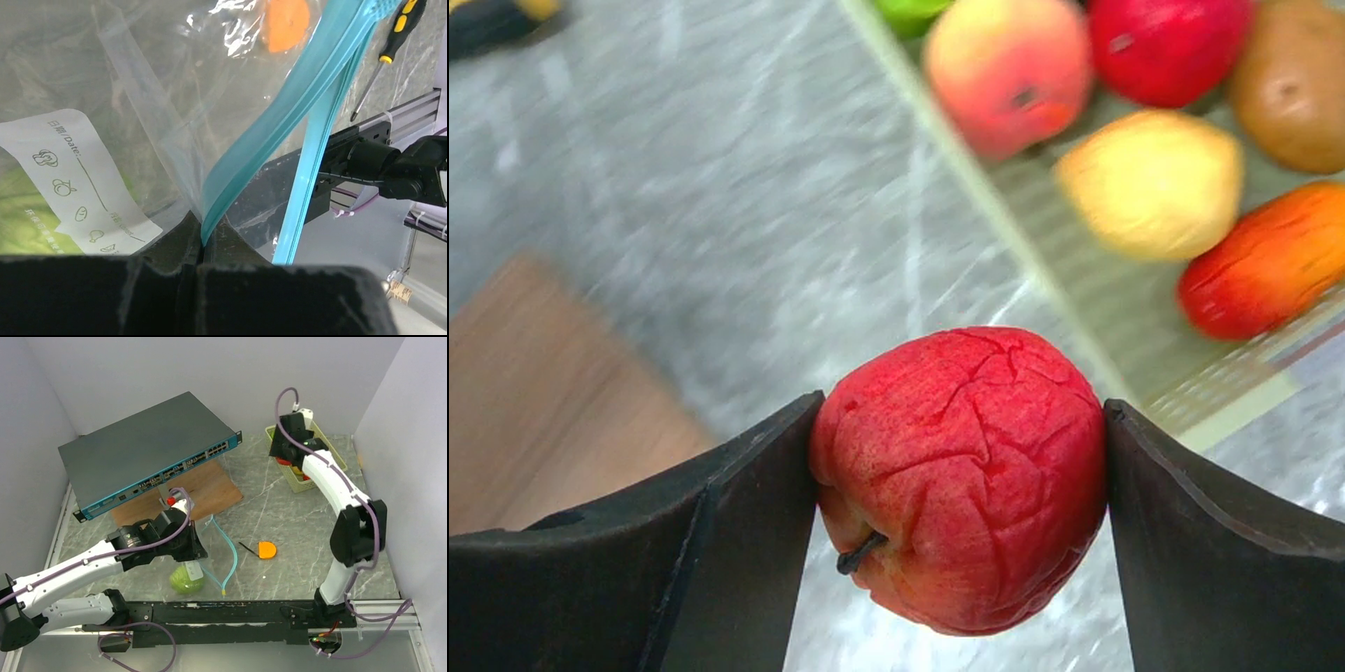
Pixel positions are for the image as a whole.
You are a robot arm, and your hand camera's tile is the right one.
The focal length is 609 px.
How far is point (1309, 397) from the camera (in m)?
0.326
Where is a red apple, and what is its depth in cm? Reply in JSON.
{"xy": [964, 477], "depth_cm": 11.1}
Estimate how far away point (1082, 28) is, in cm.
27.1
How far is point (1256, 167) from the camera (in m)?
0.313
